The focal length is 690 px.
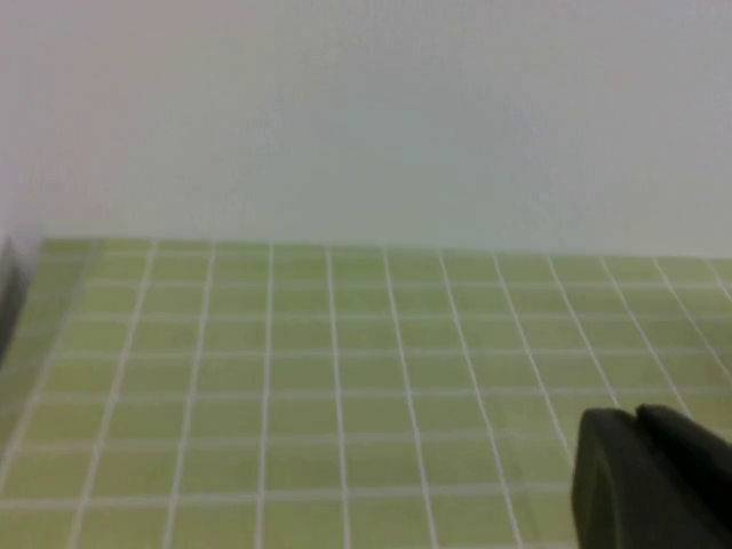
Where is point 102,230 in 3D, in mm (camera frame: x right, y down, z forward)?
(-222, -42, 584)

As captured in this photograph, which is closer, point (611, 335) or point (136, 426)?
point (136, 426)

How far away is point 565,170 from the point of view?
1.903ft

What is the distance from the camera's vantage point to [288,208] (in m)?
0.583

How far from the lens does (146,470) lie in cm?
41.5

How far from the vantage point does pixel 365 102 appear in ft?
1.725

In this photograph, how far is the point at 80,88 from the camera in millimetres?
503

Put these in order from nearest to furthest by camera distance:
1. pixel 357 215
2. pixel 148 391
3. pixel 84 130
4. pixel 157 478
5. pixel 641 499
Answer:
pixel 641 499
pixel 157 478
pixel 148 391
pixel 84 130
pixel 357 215

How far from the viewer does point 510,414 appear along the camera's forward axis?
0.476 meters

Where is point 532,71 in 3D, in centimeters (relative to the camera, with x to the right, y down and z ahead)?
(12.2, -15.6, 52.0)

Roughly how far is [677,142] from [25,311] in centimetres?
52.9

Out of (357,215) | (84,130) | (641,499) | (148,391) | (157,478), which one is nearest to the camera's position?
(641,499)

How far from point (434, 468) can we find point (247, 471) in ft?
0.375

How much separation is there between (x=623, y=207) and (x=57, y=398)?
47.2 centimetres

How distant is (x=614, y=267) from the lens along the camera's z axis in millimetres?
632

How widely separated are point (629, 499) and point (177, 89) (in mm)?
487

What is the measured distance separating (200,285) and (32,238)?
0.496ft

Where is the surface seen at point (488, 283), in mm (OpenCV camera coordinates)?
(104, 2, 597)

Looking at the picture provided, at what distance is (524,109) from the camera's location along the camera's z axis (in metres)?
0.540

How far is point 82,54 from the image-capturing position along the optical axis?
1.600 feet

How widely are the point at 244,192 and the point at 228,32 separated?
0.428 feet

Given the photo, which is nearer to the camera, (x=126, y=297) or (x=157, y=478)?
(x=157, y=478)
